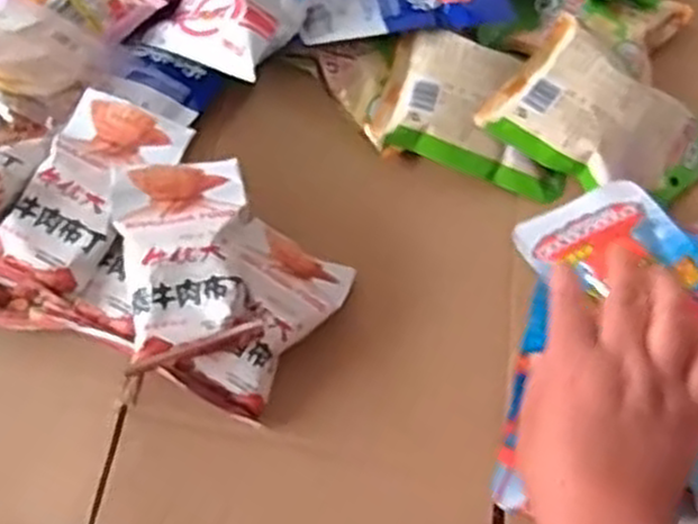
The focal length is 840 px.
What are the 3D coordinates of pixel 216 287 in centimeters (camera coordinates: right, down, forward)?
(-7.5, 1.4, 48.2)

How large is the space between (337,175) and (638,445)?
28.5 centimetres

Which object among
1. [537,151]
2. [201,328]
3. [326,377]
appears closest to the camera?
[201,328]

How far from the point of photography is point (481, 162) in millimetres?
593

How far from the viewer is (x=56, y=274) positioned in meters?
0.489

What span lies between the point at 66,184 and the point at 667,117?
411 mm

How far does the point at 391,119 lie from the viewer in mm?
581

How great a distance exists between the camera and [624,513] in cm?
39.9

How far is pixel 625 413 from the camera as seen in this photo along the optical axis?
42.1 centimetres

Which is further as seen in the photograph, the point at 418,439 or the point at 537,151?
the point at 537,151

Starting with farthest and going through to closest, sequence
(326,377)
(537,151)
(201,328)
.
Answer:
(537,151) > (326,377) > (201,328)

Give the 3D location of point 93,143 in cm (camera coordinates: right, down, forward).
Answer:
(-16.1, -7.5, 53.4)

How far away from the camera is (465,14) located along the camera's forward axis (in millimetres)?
619

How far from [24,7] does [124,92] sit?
0.299 ft

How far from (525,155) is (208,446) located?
292 mm

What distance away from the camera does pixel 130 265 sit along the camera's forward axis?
1.596 feet

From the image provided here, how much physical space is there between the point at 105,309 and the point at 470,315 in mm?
228

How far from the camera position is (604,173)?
1.879ft

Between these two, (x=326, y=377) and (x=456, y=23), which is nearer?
(x=326, y=377)

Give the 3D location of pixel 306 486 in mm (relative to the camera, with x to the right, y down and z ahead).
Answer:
(-24, 126, 491)

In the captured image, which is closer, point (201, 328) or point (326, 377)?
point (201, 328)

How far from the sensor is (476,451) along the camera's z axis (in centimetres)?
50.2

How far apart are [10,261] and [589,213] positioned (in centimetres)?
36.4
